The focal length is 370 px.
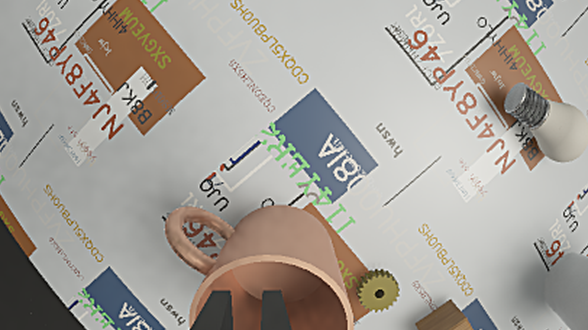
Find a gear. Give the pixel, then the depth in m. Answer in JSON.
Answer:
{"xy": [380, 295], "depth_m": 0.264}

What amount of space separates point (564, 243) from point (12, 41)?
52.5cm

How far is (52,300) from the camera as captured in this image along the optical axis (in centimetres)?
53.4

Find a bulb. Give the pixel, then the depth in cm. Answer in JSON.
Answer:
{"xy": [549, 123], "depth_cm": 22.2}

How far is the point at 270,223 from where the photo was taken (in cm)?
21.5

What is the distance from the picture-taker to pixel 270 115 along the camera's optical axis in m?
0.259

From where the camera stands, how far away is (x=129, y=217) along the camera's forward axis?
26.8cm

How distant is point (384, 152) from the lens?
0.857ft

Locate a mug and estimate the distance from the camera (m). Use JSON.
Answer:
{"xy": [246, 284], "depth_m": 0.268}

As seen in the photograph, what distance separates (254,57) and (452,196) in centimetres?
17.9

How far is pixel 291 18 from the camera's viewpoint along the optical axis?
0.824 ft

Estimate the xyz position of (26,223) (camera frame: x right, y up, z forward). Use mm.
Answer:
(-237, -53, 269)

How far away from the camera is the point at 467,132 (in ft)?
0.850

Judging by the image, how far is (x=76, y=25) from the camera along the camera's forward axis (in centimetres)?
25.1

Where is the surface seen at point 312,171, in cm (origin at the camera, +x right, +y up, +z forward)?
(1.3, -0.5, 26.3)
